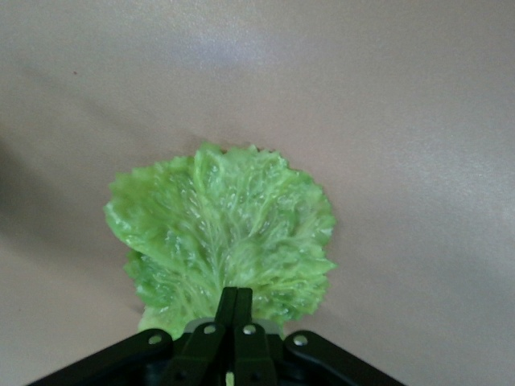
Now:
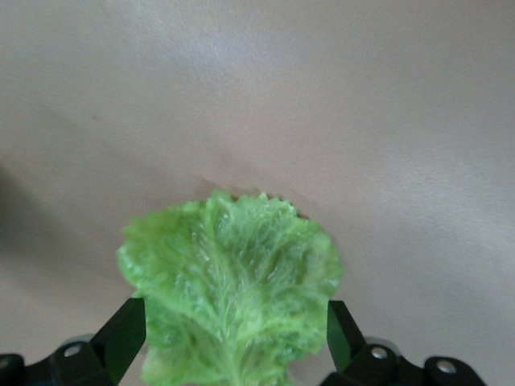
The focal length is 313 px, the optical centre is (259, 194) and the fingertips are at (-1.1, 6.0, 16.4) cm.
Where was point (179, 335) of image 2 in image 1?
[174, 294]
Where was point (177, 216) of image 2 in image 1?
[165, 173]
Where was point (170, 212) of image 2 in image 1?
[158, 168]
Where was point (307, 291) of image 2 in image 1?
[300, 242]
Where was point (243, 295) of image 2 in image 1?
[235, 249]
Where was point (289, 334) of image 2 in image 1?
[284, 293]
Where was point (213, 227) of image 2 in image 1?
[203, 181]
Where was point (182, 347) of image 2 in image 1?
[177, 306]
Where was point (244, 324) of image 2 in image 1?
[237, 277]
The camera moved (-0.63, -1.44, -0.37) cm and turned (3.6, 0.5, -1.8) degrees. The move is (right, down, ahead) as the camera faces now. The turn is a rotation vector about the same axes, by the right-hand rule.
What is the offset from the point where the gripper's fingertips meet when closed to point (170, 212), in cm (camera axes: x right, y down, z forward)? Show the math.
In image 1: (158, 168)
Lens distortion: small
With the camera's turn undone = (158, 168) rotated by (-3.6, -0.5, 1.8) degrees = (156, 184)
Parallax in y = 184 - 212 = -28 px
Pixels from centre = 184 - 194 = -10 px
Depth = (focal length * move down - pixels from centre * move ahead) / parallax = (313 * (-1.44) - (-10) * (-0.37)) / (-28) = (-450.72 - 3.7) / (-28) = -454.42 / (-28) = 16.2 cm
Right of the camera = (x - centre x) * depth / focal length = (170 - 259) * 16.2 / 313 = -4.6 cm
Down from the camera = (y - centre y) * depth / focal length = (212 - 194) * 16.2 / 313 = 0.9 cm
Offset = (right, down, depth) - fingertips = (-4.6, 0.9, 16.2) - (-1.1, 6.0, 16.4) = (-3.5, -5.1, -0.2) cm
Would closing now pinch that exact spot? no
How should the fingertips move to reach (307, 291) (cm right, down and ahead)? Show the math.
In image 1: (300, 242)
Lens distortion: small
With the camera's turn undone = (300, 242) rotated by (-3.6, -0.5, 1.8) degrees = (296, 264)
Parallax in y = 264 - 291 = -27 px
Pixels from centre = 264 - 194 = 70 px
Depth = (focal length * move down - pixels from centre * move ahead) / parallax = (313 * (-1.44) - 70 * (-0.37)) / (-27) = (-450.72 - (-25.9)) / (-27) = -424.82 / (-27) = 15.7 cm
Right of the camera = (x - centre x) * depth / focal length = (307 - 259) * 15.7 / 313 = 2.4 cm
Down from the camera = (y - centre y) * depth / focal length = (291 - 194) * 15.7 / 313 = 4.9 cm
Offset = (right, down, depth) - fingertips = (2.4, 4.9, 15.7) - (-1.1, 6.0, 16.4) = (3.5, -1.1, -0.7) cm
Would closing now pinch that exact spot? maybe
